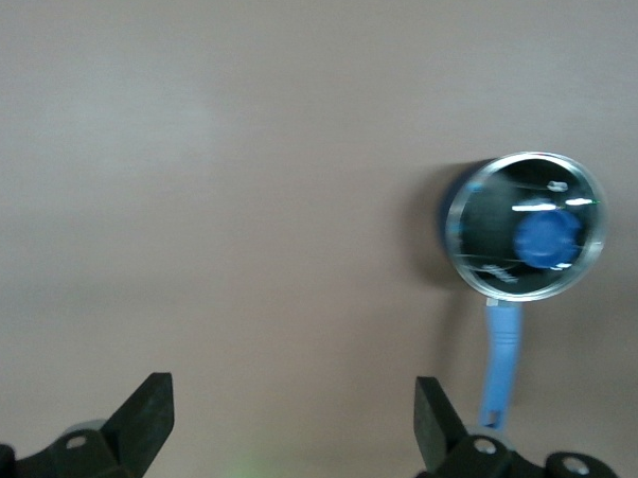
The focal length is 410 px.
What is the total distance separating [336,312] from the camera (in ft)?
1.871

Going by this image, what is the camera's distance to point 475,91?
1.679 ft

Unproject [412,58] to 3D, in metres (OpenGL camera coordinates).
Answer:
(0.115, 0.221, -0.504)

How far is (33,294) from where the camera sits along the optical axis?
0.568m

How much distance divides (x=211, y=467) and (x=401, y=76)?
24.55 inches

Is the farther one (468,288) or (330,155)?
(468,288)

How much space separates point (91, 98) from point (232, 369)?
0.406 m

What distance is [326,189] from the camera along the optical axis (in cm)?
53.7

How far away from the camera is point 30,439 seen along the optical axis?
0.614 m

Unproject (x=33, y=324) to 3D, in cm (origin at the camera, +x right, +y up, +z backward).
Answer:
(-40.5, -12.2, -57.7)

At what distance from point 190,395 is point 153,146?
1.169 ft

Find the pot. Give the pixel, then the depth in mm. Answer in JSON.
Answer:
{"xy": [526, 227], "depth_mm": 419}

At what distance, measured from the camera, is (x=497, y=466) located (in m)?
0.096

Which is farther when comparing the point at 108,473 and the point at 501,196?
the point at 501,196

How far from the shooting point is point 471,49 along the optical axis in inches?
19.76

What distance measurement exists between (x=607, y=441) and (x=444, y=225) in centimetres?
42.9

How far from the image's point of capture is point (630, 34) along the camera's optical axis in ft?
1.634
